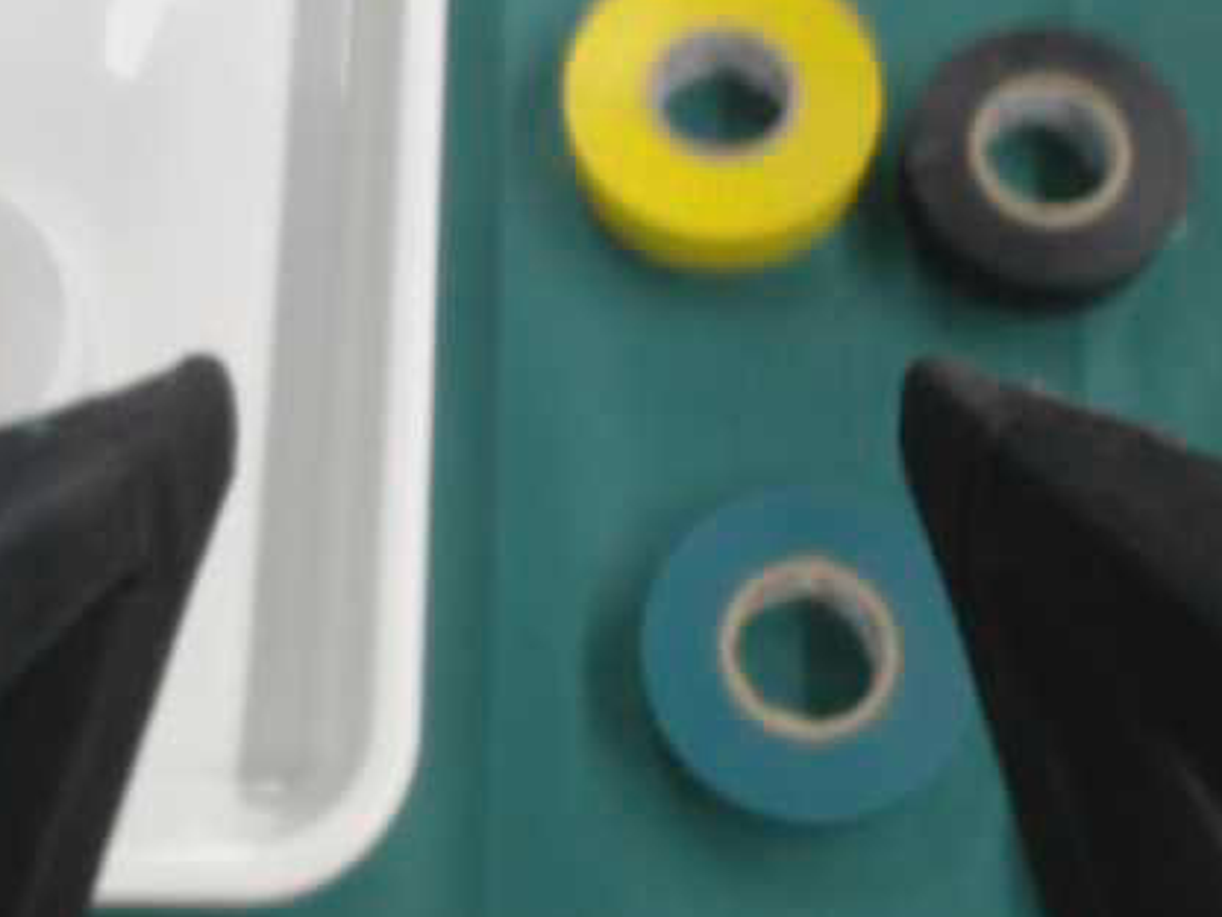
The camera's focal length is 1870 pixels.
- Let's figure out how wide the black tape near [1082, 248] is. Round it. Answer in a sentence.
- The span of the black tape near [1082, 248] from edge to edge is 0.06 meters.
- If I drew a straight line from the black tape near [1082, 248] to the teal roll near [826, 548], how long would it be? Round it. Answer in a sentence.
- As the crow flies, the black tape near [1082, 248] to the teal roll near [826, 548] is 0.09 meters.
